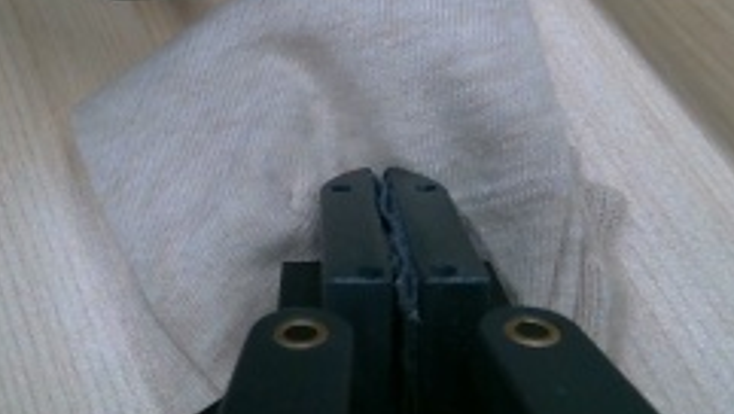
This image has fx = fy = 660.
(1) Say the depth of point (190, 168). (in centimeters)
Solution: 9.8
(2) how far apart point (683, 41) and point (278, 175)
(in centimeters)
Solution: 9.0
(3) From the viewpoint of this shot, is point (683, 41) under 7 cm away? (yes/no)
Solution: no
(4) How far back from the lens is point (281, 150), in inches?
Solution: 3.8
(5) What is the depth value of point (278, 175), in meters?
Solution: 0.097
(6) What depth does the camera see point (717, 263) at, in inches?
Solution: 4.7
